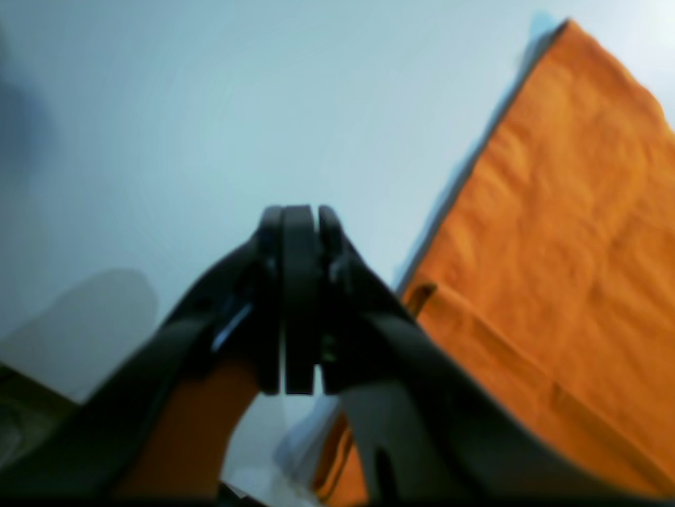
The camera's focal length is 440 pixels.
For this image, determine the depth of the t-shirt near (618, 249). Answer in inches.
Depth: 10.2 inches.
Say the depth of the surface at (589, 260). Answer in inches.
The camera is 10.0 inches from the surface at (589, 260).
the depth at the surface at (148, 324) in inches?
Estimated at 7.5 inches.
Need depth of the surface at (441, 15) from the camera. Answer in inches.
I'd estimate 9.8 inches.
